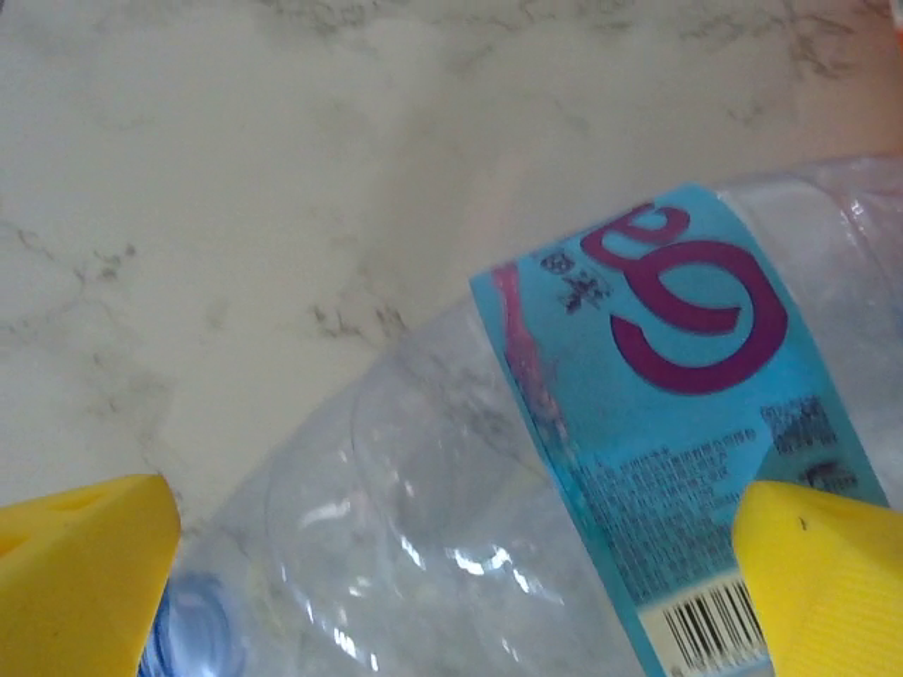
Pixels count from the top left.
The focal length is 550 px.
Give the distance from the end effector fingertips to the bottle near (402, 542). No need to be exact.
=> approx. 6cm
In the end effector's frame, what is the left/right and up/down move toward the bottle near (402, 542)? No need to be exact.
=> left 1cm, down 5cm
